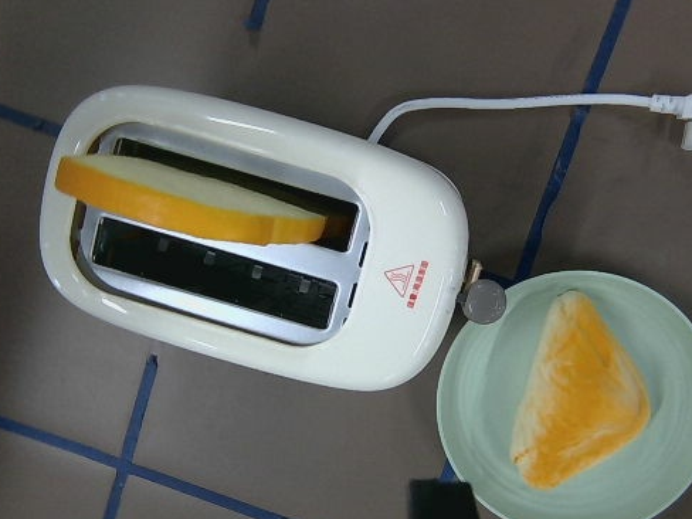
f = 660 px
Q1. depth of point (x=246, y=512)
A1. Point (x=246, y=512) sits about 0.525 meters away.

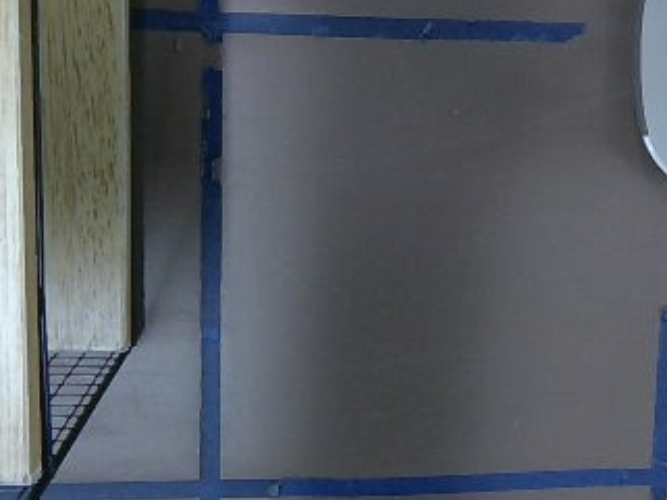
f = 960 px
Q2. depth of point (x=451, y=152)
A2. Point (x=451, y=152) sits about 0.481 meters away.

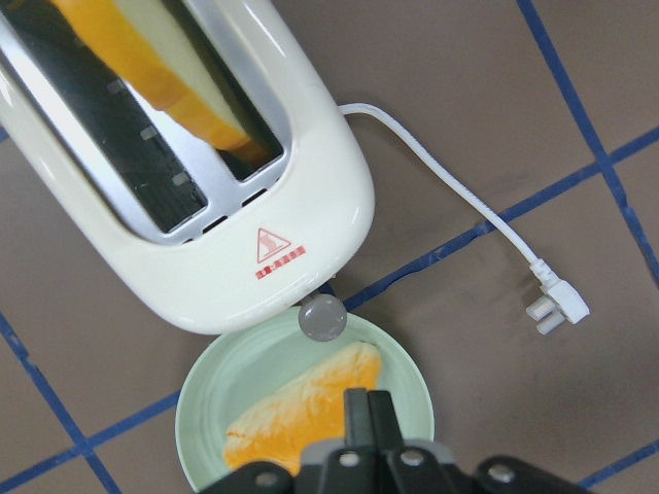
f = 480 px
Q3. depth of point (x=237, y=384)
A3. Point (x=237, y=384) sits about 0.381 meters away.

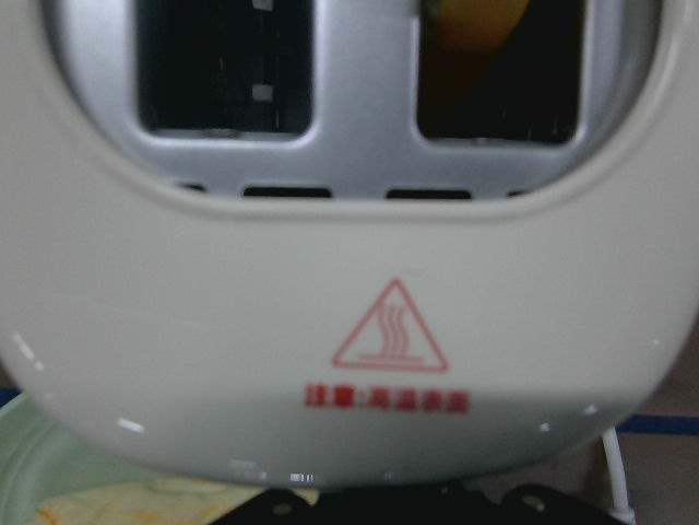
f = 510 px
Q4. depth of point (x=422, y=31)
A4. Point (x=422, y=31) sits about 0.078 meters away.

